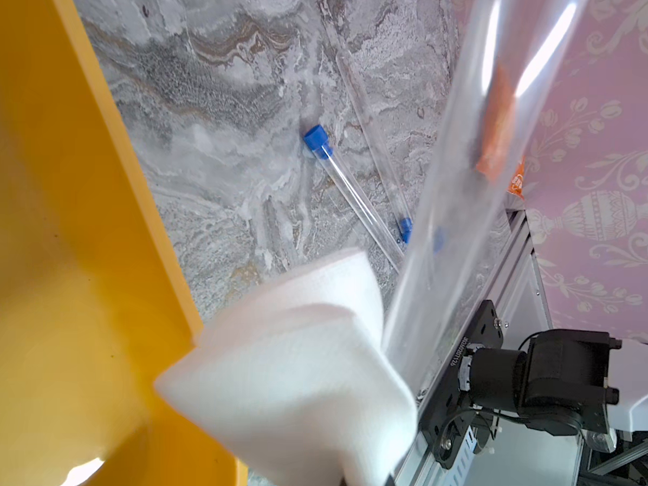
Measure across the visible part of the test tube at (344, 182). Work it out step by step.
Physical size ≈ 14.2 cm
Edge pixels: (310, 129), (400, 267)
Size in pixels = √((400 - 310)² + (267 - 129)²) = 165 px
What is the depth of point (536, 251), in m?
0.654
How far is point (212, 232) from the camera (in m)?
0.212
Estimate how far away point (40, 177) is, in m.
0.151
